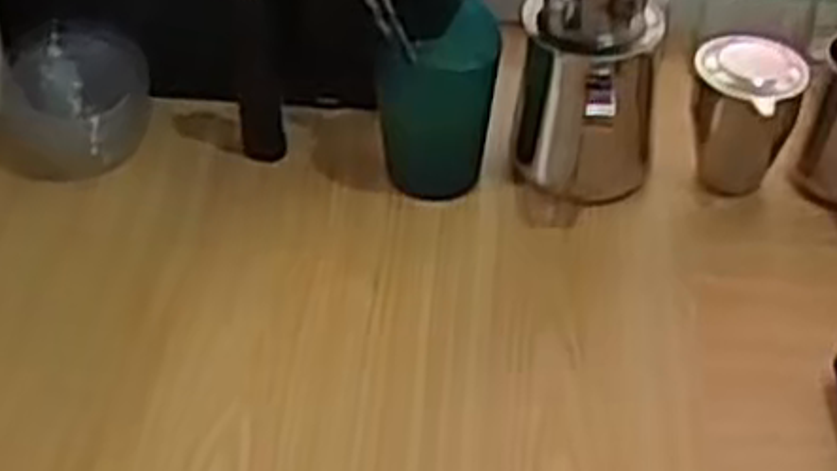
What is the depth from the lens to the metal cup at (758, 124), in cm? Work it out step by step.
Edge pixels: (748, 33), (748, 195)
True size across the view: about 9.8 cm
Size in the image = 195 - 33 = 162 px
Focal length: about 1310 px
Depth = focal length * true size / size in the image = 1310 * 9.8 / 162 = 79.2 cm
